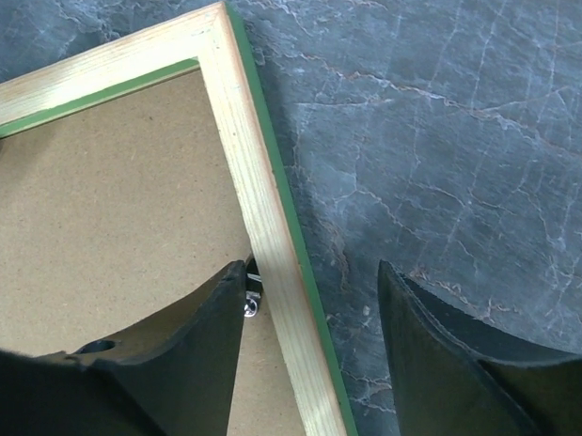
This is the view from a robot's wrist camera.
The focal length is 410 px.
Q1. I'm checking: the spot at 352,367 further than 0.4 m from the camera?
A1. no

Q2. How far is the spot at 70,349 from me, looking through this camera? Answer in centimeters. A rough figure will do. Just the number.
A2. 18

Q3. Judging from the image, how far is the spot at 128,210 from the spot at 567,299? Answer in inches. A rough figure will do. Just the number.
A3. 7

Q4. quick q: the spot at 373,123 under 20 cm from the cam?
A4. yes

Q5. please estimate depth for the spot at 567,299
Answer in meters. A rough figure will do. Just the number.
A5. 0.14

